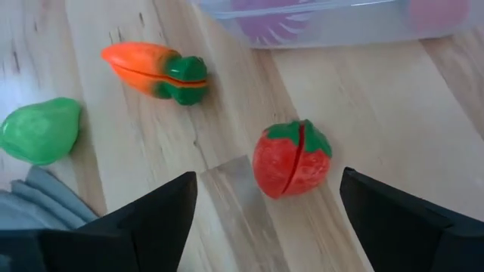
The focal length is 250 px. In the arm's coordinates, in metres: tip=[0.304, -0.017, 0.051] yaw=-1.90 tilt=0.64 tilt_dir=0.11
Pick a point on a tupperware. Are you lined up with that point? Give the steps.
Tupperware: pixel (333, 19)
Going straight down, the gripper lands at: (277, 183)
Error right in the picture: about 0.036 m
Error up in the picture: about 0.084 m
Picture right, in the arm's axes = (cos(yaw), sin(yaw)) = (cos(-1.90), sin(-1.90)) = (-0.323, -0.946)
Picture up, in the arm's axes = (-sin(yaw), cos(yaw)) = (0.946, -0.323)
Move = error right * picture right + error up * picture up = 0.036 * (-0.323, -0.946) + 0.084 * (0.946, -0.323) = (0.068, -0.061) m
Target = tip + move = (0.304, -0.017) + (0.068, -0.061) = (0.372, -0.078) m
Distance to move = sqrt(0.068^2 + (-0.061)^2) = 0.091 m
Lined up (within 0.02 m)? 0.091 >= 0.02, so no
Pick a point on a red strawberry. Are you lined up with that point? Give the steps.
Red strawberry: pixel (291, 159)
Going straight down, the gripper lands at: (277, 183)
Error right in the picture: about 0.008 m
Error up in the picture: about 0.012 m
Picture right, in the arm's axes = (cos(yaw), sin(yaw)) = (cos(-1.90), sin(-1.90)) = (-0.323, -0.946)
Picture up, in the arm's axes = (-sin(yaw), cos(yaw)) = (0.946, -0.323)
Move = error right * picture right + error up * picture up = 0.008 * (-0.323, -0.946) + 0.012 * (0.946, -0.323) = (0.009, -0.011) m
Target = tip + move = (0.304, -0.017) + (0.009, -0.011) = (0.313, -0.028) m
Distance to move = sqrt(0.009^2 + (-0.011)^2) = 0.014 m
Lined up (within 0.02 m)? 0.014 < 0.02, so yes
